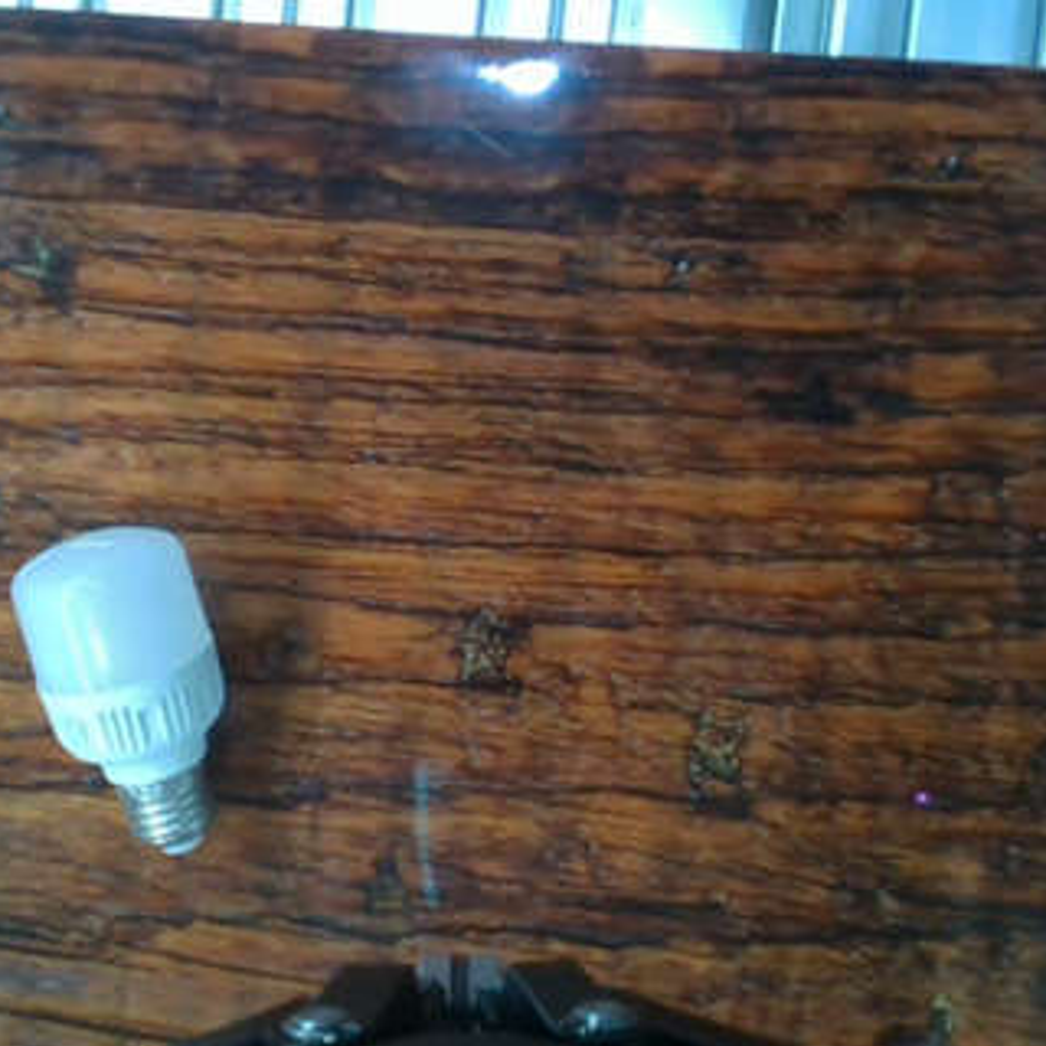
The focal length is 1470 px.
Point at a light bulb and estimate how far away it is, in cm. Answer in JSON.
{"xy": [112, 622], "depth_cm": 39.7}
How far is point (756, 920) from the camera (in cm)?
44.5
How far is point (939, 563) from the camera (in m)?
0.44
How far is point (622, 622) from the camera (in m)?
0.45
